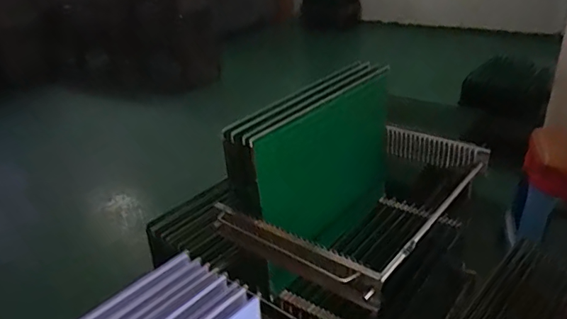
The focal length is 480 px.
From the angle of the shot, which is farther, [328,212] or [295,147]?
[328,212]

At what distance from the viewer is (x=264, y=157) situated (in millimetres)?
1028

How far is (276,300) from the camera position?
105.5cm

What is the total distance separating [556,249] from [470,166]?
1.981 ft

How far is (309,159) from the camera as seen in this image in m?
1.16

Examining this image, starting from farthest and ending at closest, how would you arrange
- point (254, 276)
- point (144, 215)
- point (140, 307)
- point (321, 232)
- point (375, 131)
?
point (144, 215) → point (375, 131) → point (321, 232) → point (254, 276) → point (140, 307)

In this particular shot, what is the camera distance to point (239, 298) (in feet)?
2.83

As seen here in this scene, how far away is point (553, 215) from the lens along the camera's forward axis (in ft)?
4.89

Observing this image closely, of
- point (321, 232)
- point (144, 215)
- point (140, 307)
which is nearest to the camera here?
point (140, 307)

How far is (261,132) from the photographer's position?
3.253 ft

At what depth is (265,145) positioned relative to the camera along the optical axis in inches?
39.83

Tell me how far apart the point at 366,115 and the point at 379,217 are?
28.7 centimetres

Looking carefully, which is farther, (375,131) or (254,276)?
(375,131)

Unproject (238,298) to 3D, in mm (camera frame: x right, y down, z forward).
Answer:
(-81, 251, 860)

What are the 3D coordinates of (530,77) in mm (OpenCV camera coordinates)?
(1198, -397, 2310)

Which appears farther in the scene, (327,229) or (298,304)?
(327,229)

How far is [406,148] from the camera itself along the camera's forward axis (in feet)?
4.51

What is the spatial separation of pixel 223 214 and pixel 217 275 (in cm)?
14.7

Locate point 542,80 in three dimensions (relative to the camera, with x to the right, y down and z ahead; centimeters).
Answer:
(124.7, -38.1, 229.4)

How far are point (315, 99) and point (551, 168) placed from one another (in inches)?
33.93

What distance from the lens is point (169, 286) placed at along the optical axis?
34.45 inches

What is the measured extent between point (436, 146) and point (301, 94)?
0.49m

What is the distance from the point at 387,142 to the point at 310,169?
0.32 m
